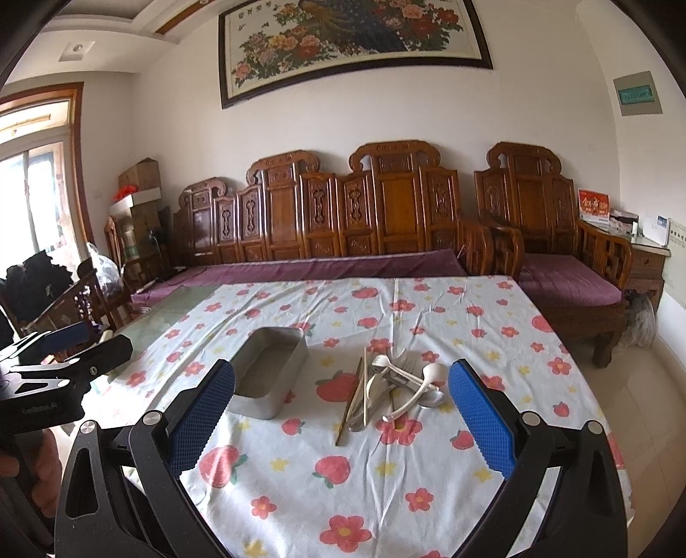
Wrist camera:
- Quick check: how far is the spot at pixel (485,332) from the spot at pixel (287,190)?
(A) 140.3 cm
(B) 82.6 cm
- A
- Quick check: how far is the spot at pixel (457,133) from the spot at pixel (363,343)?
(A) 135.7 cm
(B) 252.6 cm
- A
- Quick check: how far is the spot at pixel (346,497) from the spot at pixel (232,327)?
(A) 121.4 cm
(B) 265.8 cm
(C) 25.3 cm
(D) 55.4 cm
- D
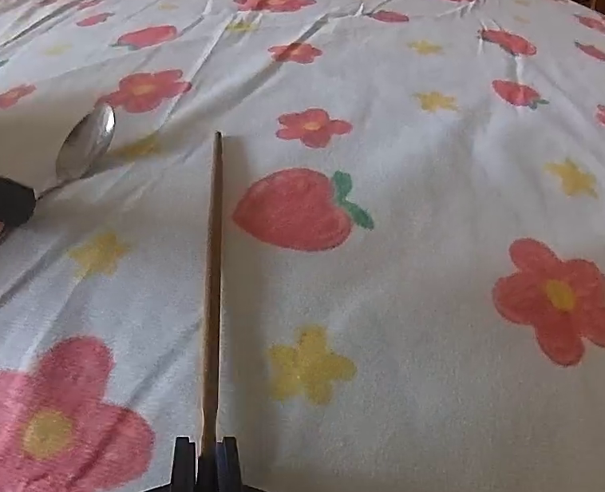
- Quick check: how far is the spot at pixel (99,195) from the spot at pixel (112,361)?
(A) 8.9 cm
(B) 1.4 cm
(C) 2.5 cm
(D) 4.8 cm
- A
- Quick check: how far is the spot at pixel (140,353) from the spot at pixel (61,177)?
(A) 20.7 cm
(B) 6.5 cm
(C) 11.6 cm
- C
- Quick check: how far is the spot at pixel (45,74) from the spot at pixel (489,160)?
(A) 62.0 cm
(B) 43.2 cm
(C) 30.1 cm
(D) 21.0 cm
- C
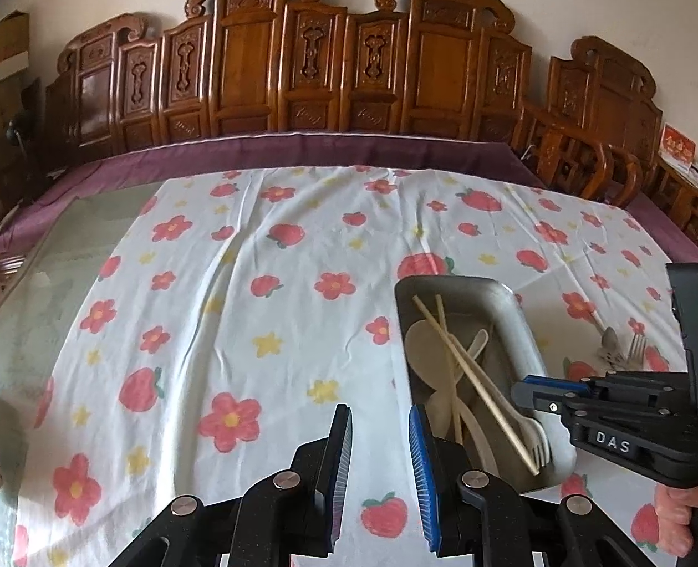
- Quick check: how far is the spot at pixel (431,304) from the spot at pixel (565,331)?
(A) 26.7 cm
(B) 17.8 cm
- B
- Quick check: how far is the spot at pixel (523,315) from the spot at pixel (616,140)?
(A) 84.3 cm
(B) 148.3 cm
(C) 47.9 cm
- B
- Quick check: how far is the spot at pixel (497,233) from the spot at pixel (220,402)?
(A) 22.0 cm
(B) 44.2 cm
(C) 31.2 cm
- B
